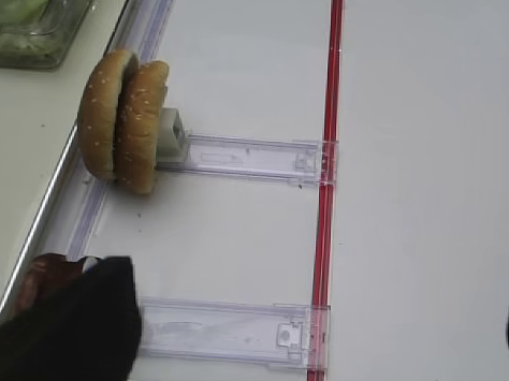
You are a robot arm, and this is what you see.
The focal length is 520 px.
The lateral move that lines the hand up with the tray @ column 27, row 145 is 8.7 in left.
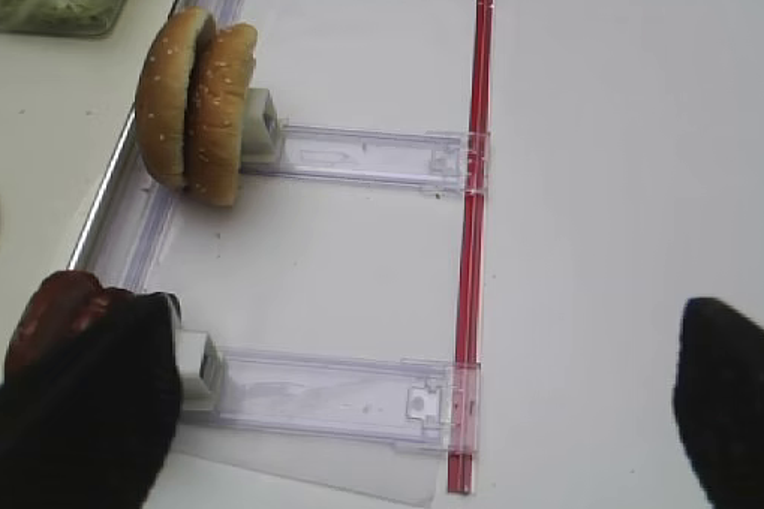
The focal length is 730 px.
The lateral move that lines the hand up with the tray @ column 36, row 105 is 8.7 in left.
